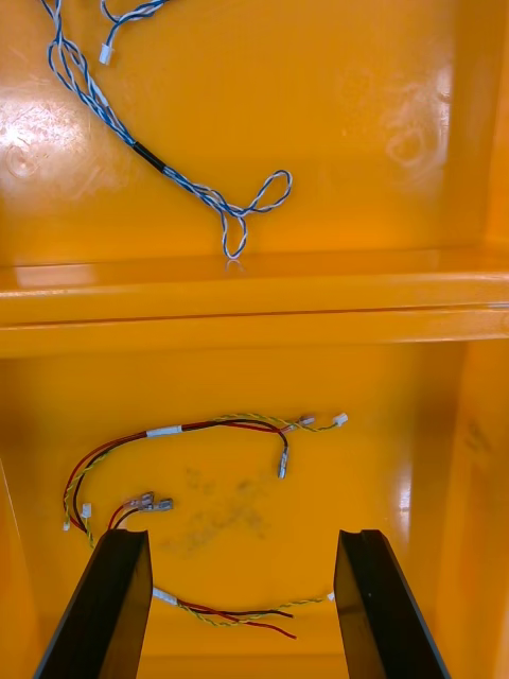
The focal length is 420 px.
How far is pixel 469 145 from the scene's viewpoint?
221 millimetres

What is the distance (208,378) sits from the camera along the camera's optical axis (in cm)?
25.7

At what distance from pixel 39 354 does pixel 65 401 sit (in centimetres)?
8.4

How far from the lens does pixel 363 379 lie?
25.6 cm

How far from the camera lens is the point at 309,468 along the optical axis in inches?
10.81

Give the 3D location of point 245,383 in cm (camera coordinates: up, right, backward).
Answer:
(-2.7, 0.0, -25.8)

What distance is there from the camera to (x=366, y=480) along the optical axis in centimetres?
27.7

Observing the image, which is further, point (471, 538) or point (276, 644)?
point (276, 644)

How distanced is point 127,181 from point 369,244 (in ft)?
0.451

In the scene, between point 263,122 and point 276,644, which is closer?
point 263,122

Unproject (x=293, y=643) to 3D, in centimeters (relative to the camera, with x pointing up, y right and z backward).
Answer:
(-23.4, 3.7, -31.9)

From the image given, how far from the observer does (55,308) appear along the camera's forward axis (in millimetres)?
183

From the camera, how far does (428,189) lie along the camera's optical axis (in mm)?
227

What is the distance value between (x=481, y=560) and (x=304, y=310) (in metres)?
0.197

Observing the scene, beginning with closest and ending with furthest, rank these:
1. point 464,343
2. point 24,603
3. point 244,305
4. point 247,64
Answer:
point 244,305 → point 247,64 → point 464,343 → point 24,603

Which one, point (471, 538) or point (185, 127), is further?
point (471, 538)

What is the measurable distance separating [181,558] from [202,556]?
0.015 metres

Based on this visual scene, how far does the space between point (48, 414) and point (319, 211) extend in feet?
0.679

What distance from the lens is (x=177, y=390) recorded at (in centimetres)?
26.0

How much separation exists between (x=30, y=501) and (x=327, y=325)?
0.787ft

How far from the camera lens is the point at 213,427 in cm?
26.6

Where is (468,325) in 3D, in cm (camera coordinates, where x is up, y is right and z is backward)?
(0.6, 9.7, -18.1)

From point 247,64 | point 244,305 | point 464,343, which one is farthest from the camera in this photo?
point 464,343
